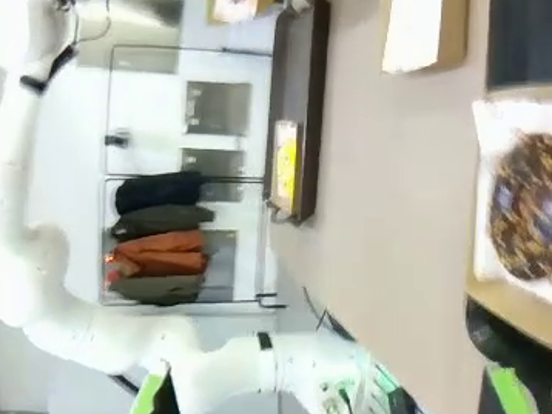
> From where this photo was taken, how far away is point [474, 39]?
Depth: 45 cm.
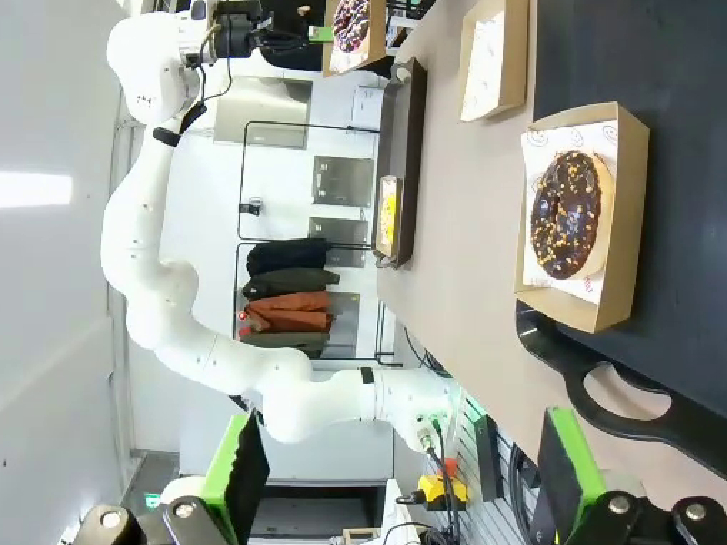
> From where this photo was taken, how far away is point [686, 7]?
Depth: 24 cm.
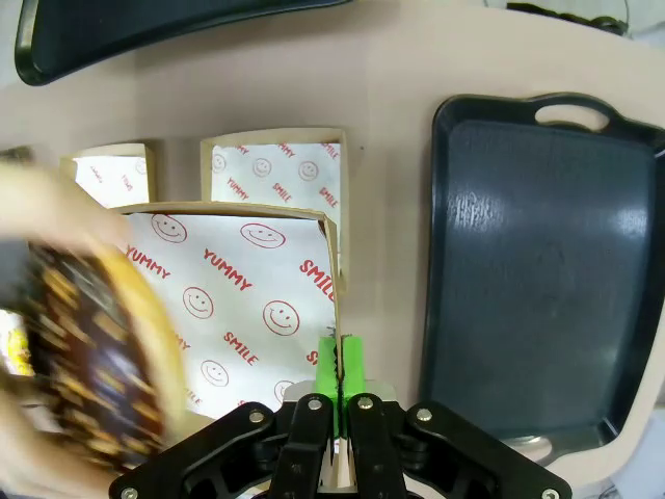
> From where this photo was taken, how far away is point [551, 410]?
Depth: 37 cm.
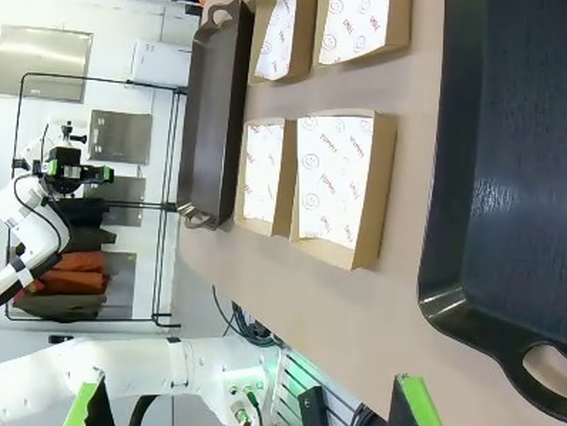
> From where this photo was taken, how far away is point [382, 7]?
Depth: 45 cm.
